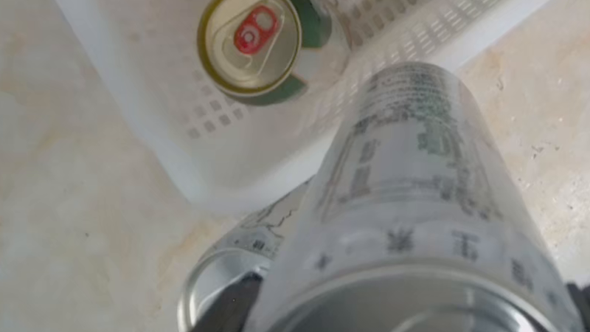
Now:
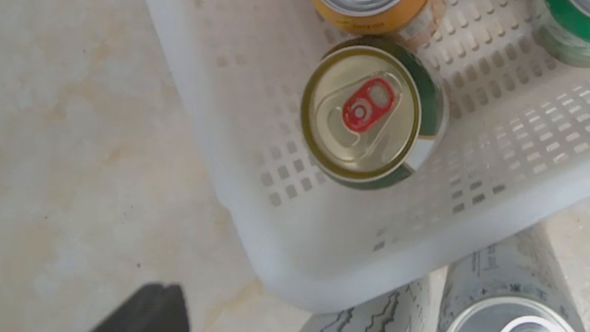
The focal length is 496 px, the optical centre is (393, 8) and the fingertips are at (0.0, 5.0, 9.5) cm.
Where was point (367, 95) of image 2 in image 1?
[253, 21]
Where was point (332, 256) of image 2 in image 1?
[250, 168]
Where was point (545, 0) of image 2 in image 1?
out of view
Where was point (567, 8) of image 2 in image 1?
out of view
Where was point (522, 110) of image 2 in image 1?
[412, 26]
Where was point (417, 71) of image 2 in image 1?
out of view
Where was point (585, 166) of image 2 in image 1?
[448, 48]
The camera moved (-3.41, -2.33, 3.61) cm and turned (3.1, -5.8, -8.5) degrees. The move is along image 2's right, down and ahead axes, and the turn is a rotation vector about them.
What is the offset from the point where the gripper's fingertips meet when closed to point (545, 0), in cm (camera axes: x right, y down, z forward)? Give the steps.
In image 1: out of view, so can't triangulate
Depth by eye ≈ 22.0 cm
Right of the camera = (x - centre x) · depth / focal length = (545 - 393) · 22.0 / 496 = 6.7 cm
Down from the camera = (y - centre y) · depth / focal length = (0 - 8) · 22.0 / 496 = -0.4 cm
Offset = (right, down, depth) - fingertips = (6.7, -0.4, 22.0) - (0.0, 5.0, 9.5) = (6.7, -5.4, 12.5) cm
Between the fingers? no
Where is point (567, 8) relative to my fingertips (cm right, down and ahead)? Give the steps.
In image 1: out of view, so can't triangulate
Depth by eye ≈ 20.7 cm
Right of the camera = (x - centre x) · depth / focal length = (567 - 393) · 20.7 / 496 = 7.3 cm
Down from the camera = (y - centre y) · depth / focal length = (8 - 8) · 20.7 / 496 = 0.0 cm
Offset = (right, down, depth) - fingertips = (7.3, 0.0, 20.7) - (0.0, 5.0, 9.5) = (7.3, -5.0, 11.2) cm
Between the fingers? no
